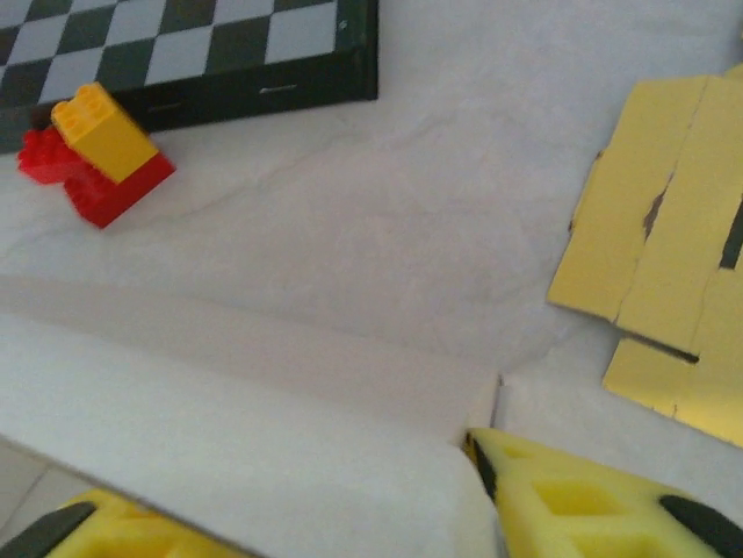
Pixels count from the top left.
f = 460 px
[request] Does the yellow cardboard at <662, 200> have to be shifted right or left in the frame to come in line with the gripper?
[reply] left
[request] relative to the checkerboard at <130, 45>, is the yellow cardboard at <662, 200> left or right in the picture?
[reply] right
[request] Does 0.3 m of forward motion undershoot the yellow cardboard at <662, 200>, in terms of where the gripper's fingertips end up? Answer yes or no.
[reply] No
[request] To head to the checkerboard at <130, 45>, should the yellow cardboard at <662, 200> move down or up in the image?
[reply] up
